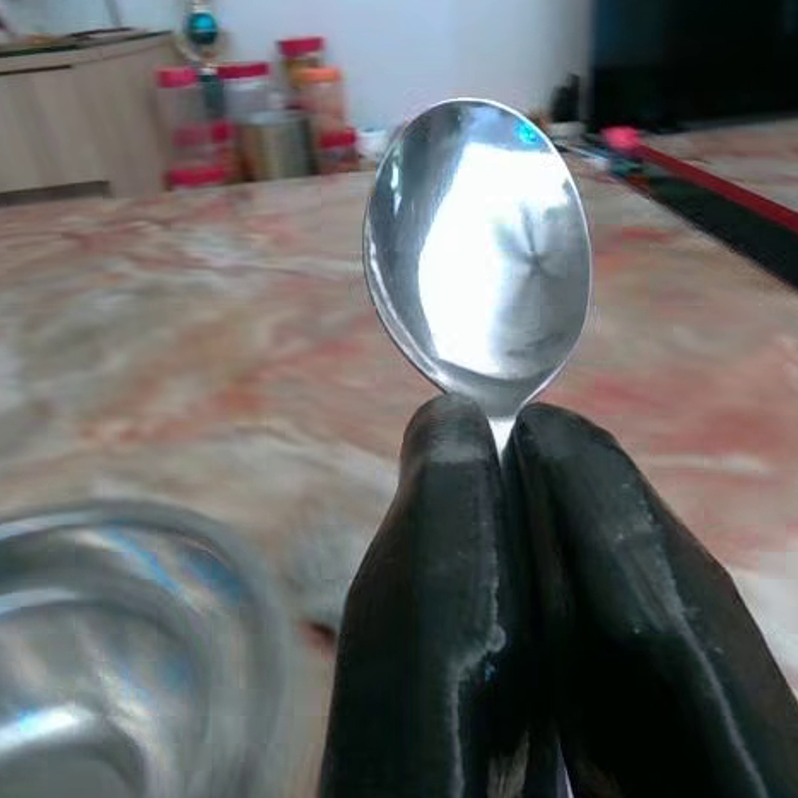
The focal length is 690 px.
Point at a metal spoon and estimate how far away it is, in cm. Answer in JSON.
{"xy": [481, 253], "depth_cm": 11.7}
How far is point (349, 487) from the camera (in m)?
0.303
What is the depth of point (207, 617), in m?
0.193
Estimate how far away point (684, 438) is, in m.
0.319
